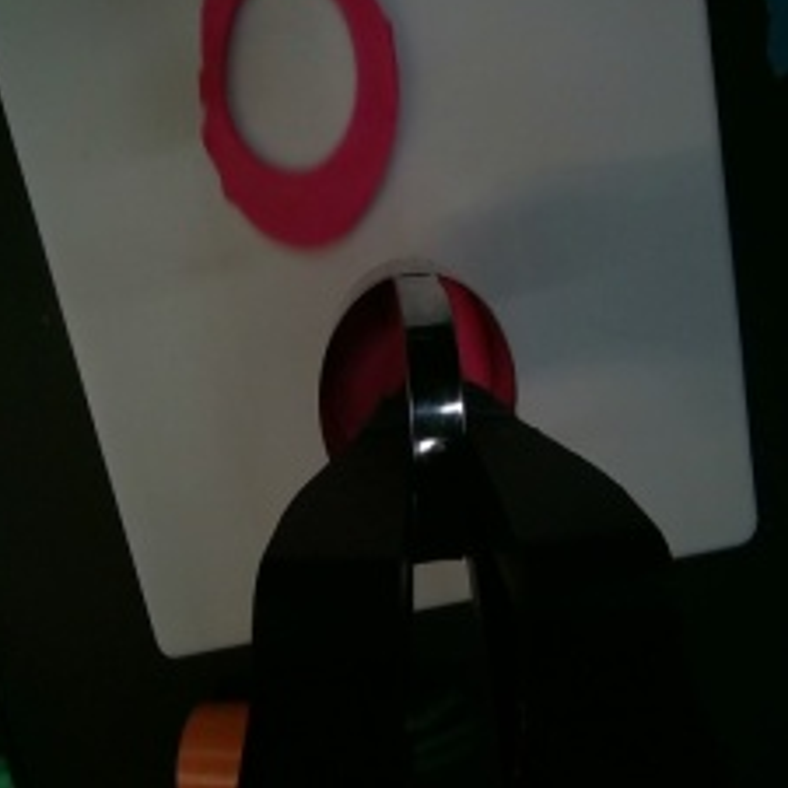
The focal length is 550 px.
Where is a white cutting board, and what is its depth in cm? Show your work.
Position in the image: (558, 152)
Edge pixels: (56, 276), (721, 204)
Span in the image = √((721 - 56)² + (276 - 204)²) = 669 px
Actual span ≈ 27.1 cm
Distance = focal length × actual span / span in the image = 550 × 27.1 / 669 = 22.3 cm
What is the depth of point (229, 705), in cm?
25.9
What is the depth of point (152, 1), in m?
0.215
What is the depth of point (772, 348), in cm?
20.3
